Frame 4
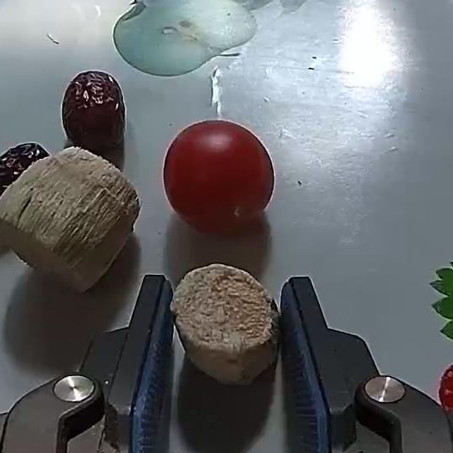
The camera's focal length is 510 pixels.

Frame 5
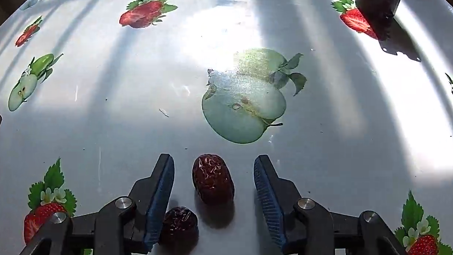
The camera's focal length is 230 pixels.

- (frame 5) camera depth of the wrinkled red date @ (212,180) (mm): 117
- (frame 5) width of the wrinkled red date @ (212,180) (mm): 21
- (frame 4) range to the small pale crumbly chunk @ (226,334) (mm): 103
